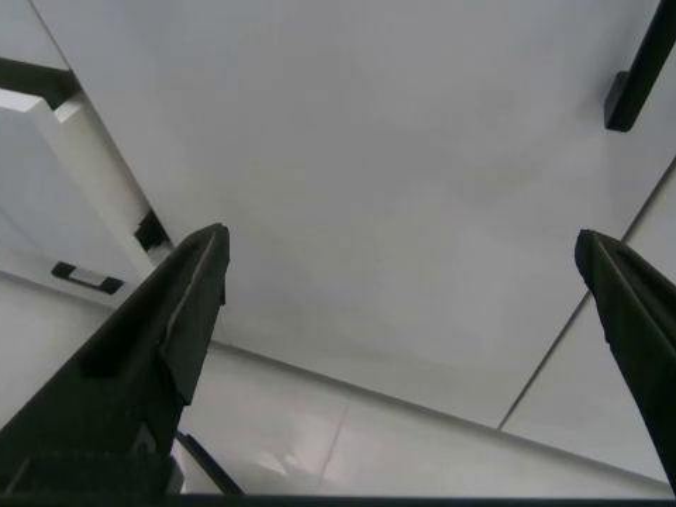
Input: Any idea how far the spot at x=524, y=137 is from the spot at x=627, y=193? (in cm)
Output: Around 6.6 centimeters.
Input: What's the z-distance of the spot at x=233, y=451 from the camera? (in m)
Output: Around 0.655 meters.
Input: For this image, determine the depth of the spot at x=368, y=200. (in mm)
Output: Around 347 millimeters.
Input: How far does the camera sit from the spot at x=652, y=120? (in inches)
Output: Around 8.3 inches.
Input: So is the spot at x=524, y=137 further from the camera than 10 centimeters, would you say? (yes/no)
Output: Yes.
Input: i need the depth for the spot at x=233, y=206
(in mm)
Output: Around 429 millimeters.
